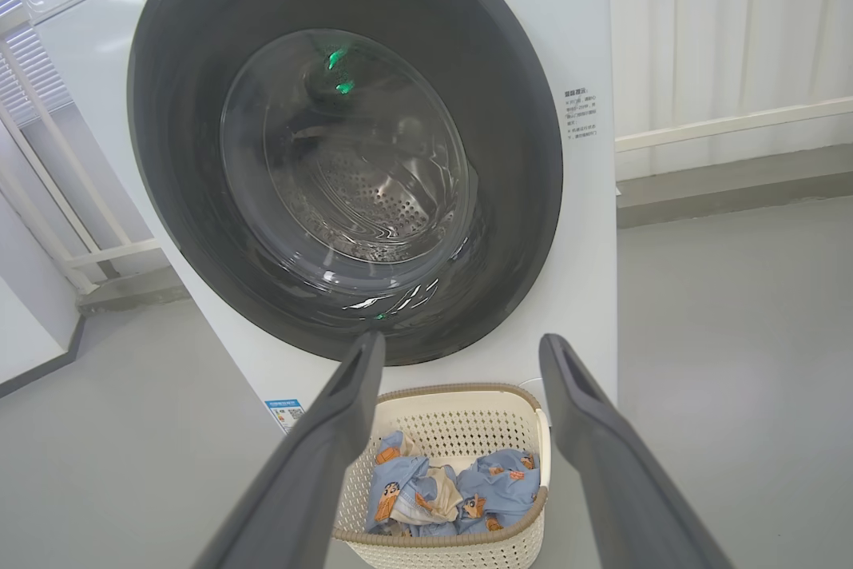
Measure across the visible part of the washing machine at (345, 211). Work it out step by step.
True size ≈ 60.0 cm
Opposite edges: (140, 211), (614, 211)
Size in pixels = 614 - 140 = 474 px
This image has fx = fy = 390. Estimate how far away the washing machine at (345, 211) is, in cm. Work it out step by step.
Distance from the camera = focal length × true size / size in pixels = 390 × 60.0 / 474 = 49.4 cm
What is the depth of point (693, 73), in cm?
114.3
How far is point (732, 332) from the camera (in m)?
0.76
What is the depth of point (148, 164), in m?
0.45
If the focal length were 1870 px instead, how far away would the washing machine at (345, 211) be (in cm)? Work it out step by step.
Distance from the camera = focal length × true size / size in pixels = 1870 × 60.0 / 474 = 236.7 cm
